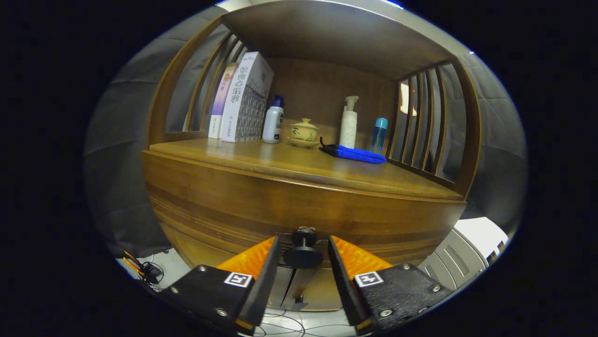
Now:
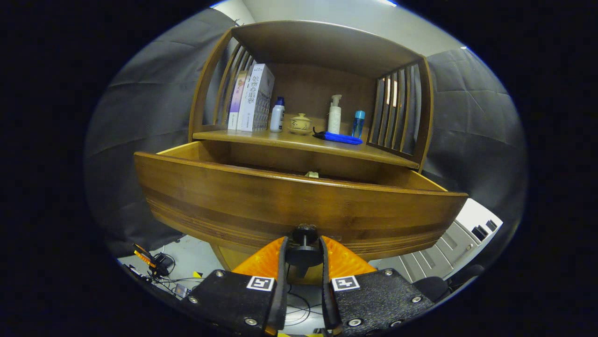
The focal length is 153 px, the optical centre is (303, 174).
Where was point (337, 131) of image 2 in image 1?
[352, 144]
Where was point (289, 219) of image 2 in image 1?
moved
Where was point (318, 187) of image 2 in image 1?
moved
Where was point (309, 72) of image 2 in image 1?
[318, 69]
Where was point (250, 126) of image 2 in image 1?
[233, 134]
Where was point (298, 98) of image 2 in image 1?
[302, 100]
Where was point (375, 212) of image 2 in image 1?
moved
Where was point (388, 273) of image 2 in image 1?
on the gripper
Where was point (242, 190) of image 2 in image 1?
moved
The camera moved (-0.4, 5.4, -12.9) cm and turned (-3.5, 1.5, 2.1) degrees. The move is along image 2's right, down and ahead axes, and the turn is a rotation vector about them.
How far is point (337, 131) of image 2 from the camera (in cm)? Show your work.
In image 1: (352, 144)
Lens distortion: too large to triangulate
Depth by eye: about 51.1 cm
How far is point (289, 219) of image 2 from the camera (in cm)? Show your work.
In image 1: it moved, so can't triangulate
Depth by eye: about 15.1 cm
